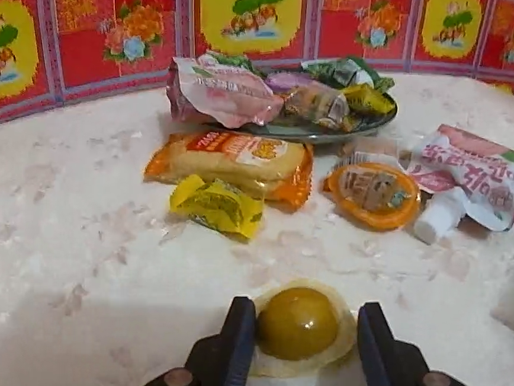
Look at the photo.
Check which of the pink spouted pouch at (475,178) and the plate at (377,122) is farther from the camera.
plate
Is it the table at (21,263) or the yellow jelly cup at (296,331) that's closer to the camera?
yellow jelly cup
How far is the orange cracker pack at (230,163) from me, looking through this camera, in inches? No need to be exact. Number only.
7
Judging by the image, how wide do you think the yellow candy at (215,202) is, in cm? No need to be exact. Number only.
2
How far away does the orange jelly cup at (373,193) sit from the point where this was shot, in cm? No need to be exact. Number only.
18
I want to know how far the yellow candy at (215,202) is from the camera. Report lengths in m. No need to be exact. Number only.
0.16
